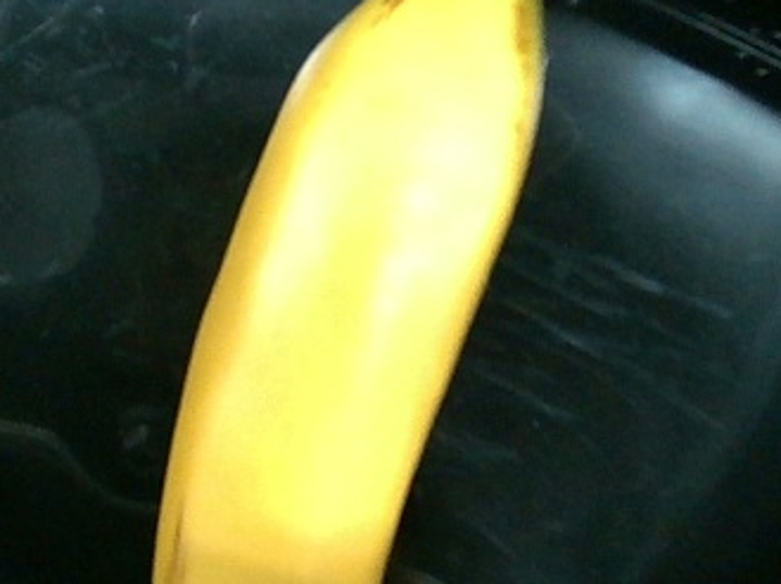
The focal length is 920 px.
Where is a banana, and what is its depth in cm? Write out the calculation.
Pixel: (340, 461)
Opposite edges: (189, 372), (430, 427)
Apparent span = √((430 − 189)² + (427 − 372)²) = 247 px
Actual span ≈ 3.5 cm
Distance = focal length × actual span / apparent span = 920 × 3.5 / 247 = 13.0 cm
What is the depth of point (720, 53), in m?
0.147
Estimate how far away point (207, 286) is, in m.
0.165
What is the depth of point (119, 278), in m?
0.167
